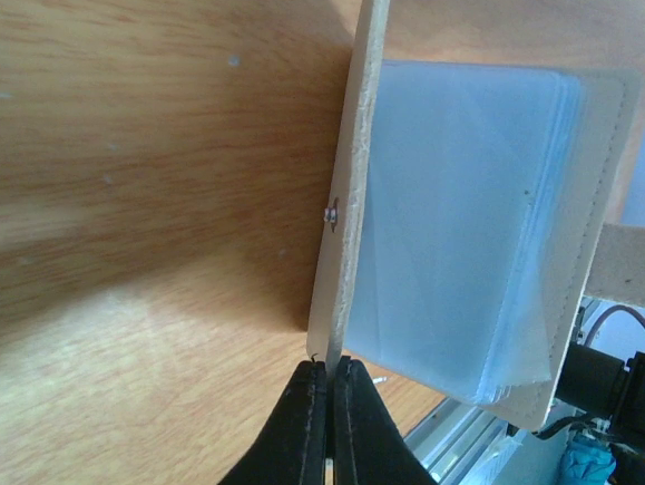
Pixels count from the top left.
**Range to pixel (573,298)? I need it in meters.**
0.114 meters

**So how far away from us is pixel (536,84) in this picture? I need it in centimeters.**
10.9 centimeters

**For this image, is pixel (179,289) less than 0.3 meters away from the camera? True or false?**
true

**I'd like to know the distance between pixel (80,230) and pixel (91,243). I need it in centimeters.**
0.4 centimeters

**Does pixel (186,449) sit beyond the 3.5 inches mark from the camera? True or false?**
true

